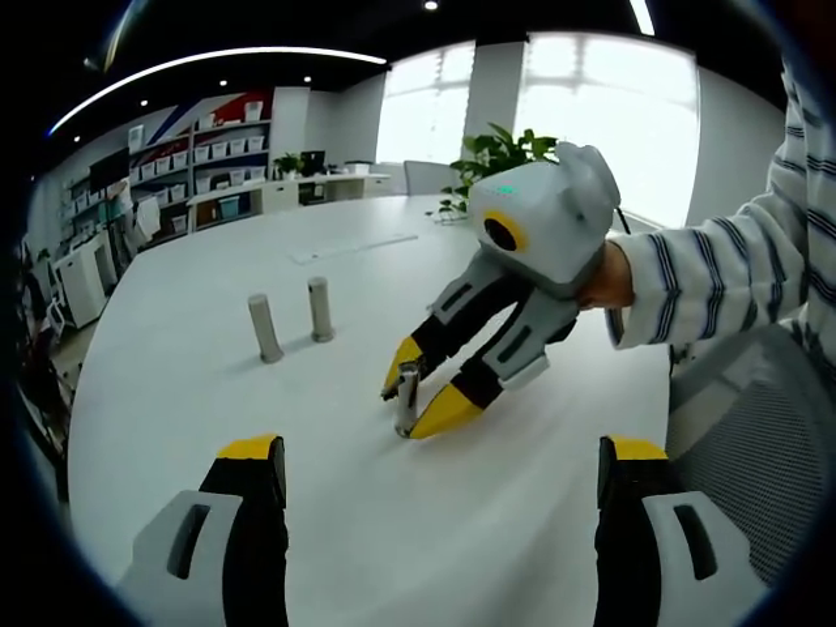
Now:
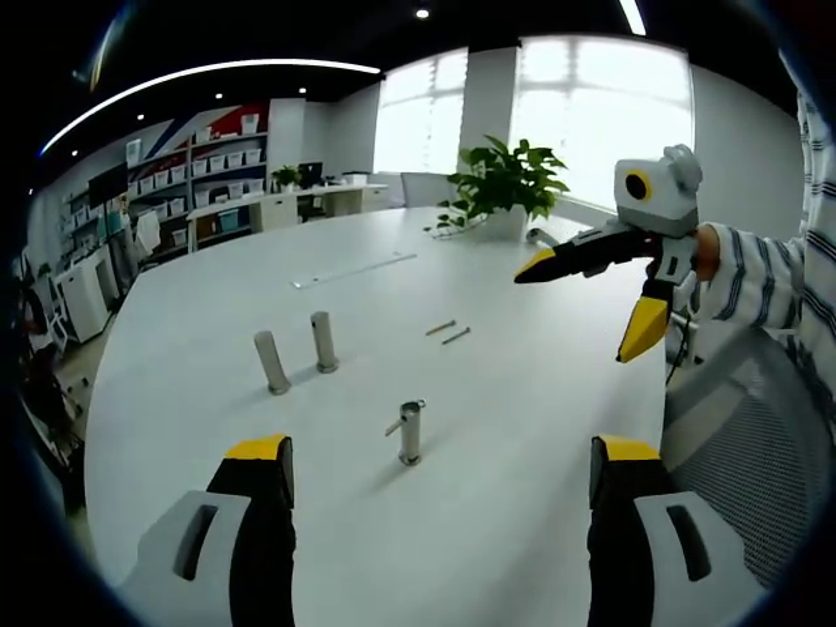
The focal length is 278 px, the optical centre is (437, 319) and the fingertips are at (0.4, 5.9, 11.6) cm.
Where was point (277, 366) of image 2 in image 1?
[271, 334]
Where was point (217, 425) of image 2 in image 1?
[207, 394]
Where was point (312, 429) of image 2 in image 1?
[305, 397]
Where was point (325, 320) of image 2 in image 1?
[323, 288]
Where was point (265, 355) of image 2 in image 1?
[259, 322]
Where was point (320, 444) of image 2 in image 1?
[311, 413]
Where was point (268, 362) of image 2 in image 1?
[262, 330]
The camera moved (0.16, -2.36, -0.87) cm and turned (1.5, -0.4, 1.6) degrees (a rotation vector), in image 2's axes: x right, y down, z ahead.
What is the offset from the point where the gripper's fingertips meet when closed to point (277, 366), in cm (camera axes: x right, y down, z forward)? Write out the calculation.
Same point in image 1: (271, 334)
Lens distortion: too large to triangulate
Estimated depth ~ 23.4 cm
Right of the camera ~ -15.5 cm
Down from the camera ~ 4.5 cm
Offset = (right, down, depth) - fingertips = (-15.5, 4.5, 23.4) - (0.4, 5.9, 11.6) = (-15.9, -1.4, 11.8) cm
If I closed now, would that point be between the fingertips? no
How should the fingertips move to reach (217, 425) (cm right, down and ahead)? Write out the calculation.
Same point in image 1: (207, 394)
Lens distortion: too large to triangulate
Estimated depth ~ 19.1 cm
Right of the camera ~ -21.3 cm
Down from the camera ~ 10.2 cm
Offset = (right, down, depth) - fingertips = (-21.3, 10.2, 19.1) - (0.4, 5.9, 11.6) = (-21.7, 4.3, 7.5) cm
If I closed now, would that point be between the fingertips? no
